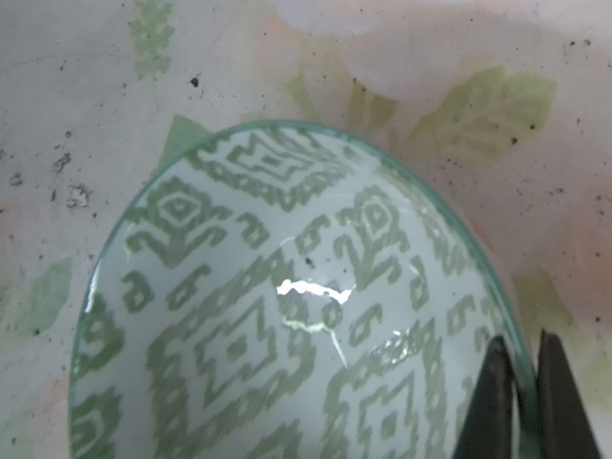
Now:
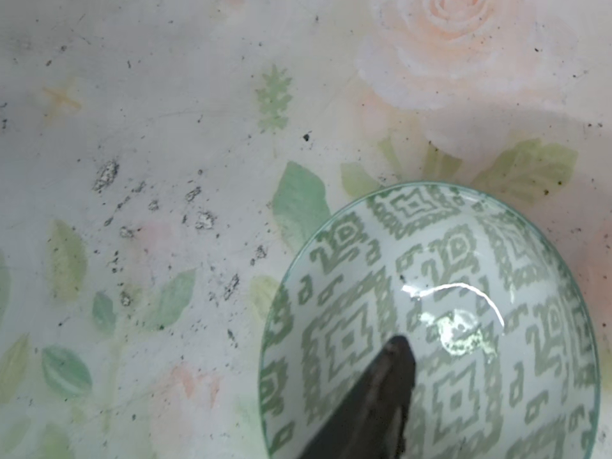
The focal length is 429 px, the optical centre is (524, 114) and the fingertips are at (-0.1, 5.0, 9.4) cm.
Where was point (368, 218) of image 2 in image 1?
[208, 184]
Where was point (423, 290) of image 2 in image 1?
[340, 276]
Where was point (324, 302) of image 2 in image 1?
[180, 304]
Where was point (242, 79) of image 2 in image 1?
[111, 9]
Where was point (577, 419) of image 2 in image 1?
out of view
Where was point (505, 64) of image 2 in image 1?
out of view
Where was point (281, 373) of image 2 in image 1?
[109, 409]
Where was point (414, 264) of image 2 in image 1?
[322, 243]
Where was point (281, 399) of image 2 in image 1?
[111, 445]
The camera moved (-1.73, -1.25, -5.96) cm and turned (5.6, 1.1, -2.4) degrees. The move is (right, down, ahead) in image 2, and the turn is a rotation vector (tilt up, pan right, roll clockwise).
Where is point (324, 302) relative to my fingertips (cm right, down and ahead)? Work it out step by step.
Same point in image 1: (180, 304)
Lens distortion: small
Without the rotation = (180, 304) rotated by (-5.6, -1.1, 2.4) degrees = (140, 344)
Disparity in x = 140 − 324 = -184 px
Pixels from centre = 140 − 524 = -384 px
Depth = (focal length × move right − pixels from centre × move ahead) ÷ disparity = (429 × (-1.73) − (-384) × (-5.96)) ÷ (-184) = (-742.17 − 2288.64) ÷ (-184) = -3030.81 ÷ (-184) = 16.5 cm
Right of the camera ≈ -7.7 cm
Down from the camera ≈ 6.7 cm
From the fingertips = (right, down, depth) − fingertips = (-7.7, 6.7, 16.5) − (-0.1, 5.0, 9.4) = (-7.6, 1.7, 7.1) cm
Between the fingers? no
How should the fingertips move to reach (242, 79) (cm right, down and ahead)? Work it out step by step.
Same point in image 1: (111, 9)
Lens distortion: small
Without the rotation = (111, 9) rotated by (-5.6, -1.1, 2.4) degrees = (108, 34)
Disparity in x = 108 − 242 = -134 px
Pixels from centre = 108 − 524 = -416 px
Depth = (focal length × move right − pixels from centre × move ahead) ÷ disparity = (429 × (-1.73) − (-416) × (-5.96)) ÷ (-134) = (-742.17 − 2479.36) ÷ (-134) = -3221.53 ÷ (-134) = 24.0 cm
Right of the camera = (x − centre x) × depth ÷ focal length = (242 − 524) × 24.0 ÷ 429 = -15.8 cm
Down from the camera = (y − centre y) × depth ÷ focal length = (79 − 114) × 24.0 ÷ 429 = -2.0 cm
From the fingertips = (right, down, depth) − fingertips = (-15.8, -2.0, 24.0) − (-0.1, 5.0, 9.4) = (-15.7, -7.0, 14.6) cm
Between the fingers? no
